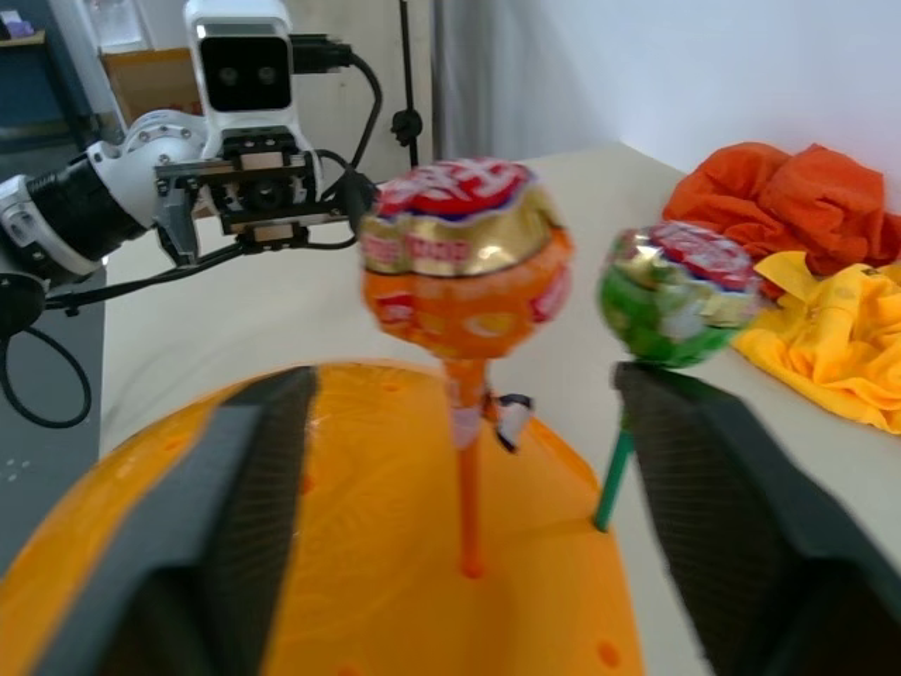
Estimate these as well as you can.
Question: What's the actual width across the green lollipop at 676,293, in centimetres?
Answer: A grasp on the green lollipop at 676,293 requires a jaw opening of about 2.7 cm.

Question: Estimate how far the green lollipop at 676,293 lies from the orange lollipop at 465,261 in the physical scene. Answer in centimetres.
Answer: In the real scene, the orange lollipop at 465,261 and the green lollipop at 676,293 are separated by 4.0 cm, point to point.

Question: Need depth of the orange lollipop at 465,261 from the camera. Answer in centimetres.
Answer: Seen from the camera, the orange lollipop at 465,261 lies at a depth of 9.1 cm.

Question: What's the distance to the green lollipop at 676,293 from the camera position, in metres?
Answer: The distance from the camera to the green lollipop at 676,293 is 0.101 m.

